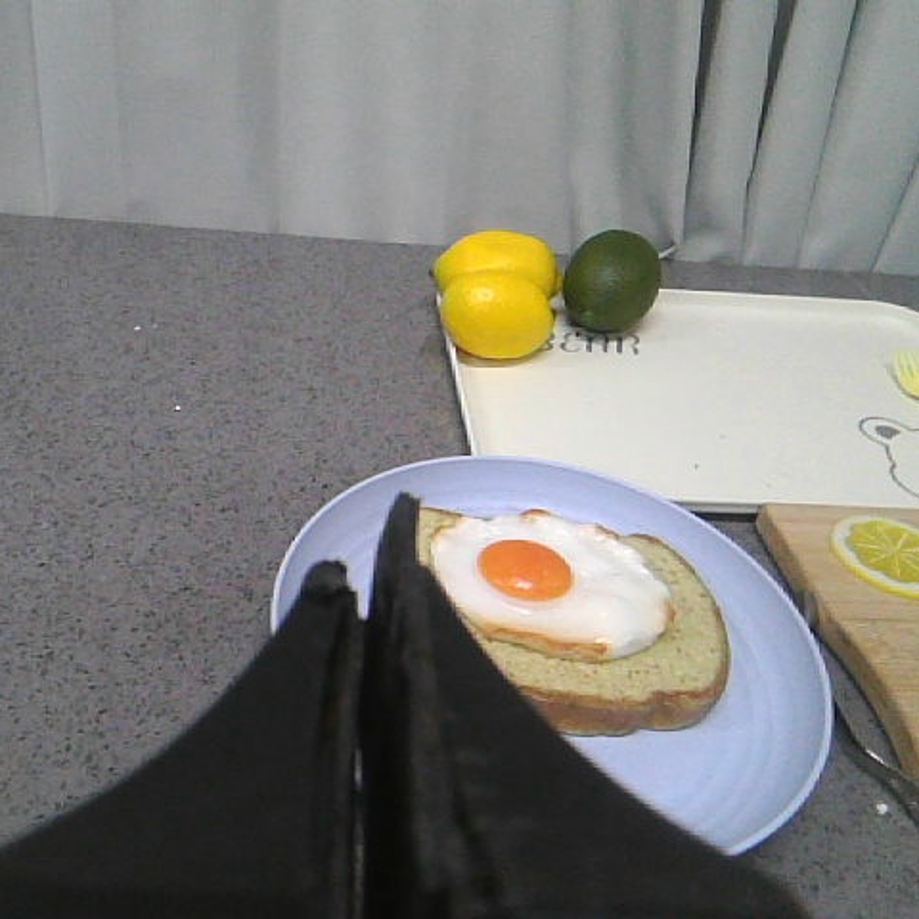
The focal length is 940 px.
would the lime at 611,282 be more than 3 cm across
Yes

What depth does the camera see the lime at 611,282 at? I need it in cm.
64.1

